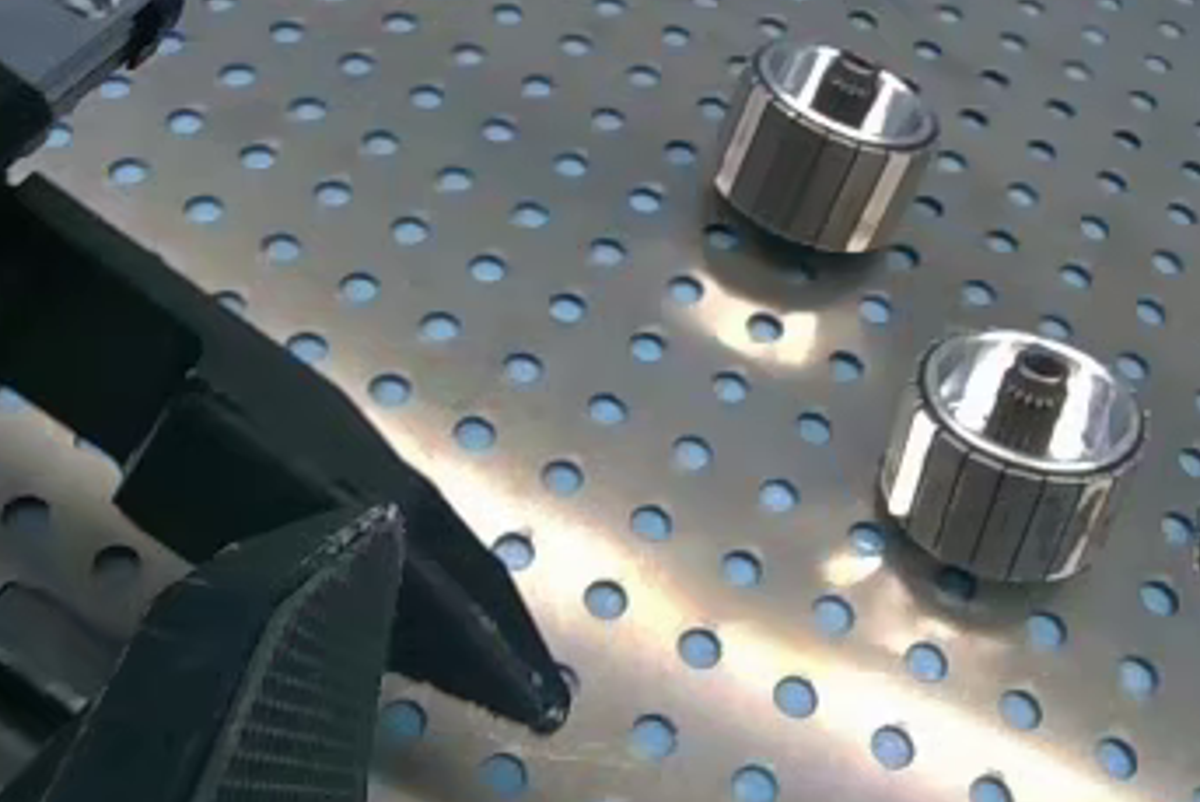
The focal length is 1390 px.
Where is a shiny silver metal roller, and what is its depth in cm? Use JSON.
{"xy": [827, 145], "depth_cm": 23.9}
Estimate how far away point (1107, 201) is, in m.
0.29
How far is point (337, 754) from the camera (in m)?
0.09
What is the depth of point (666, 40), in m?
0.30
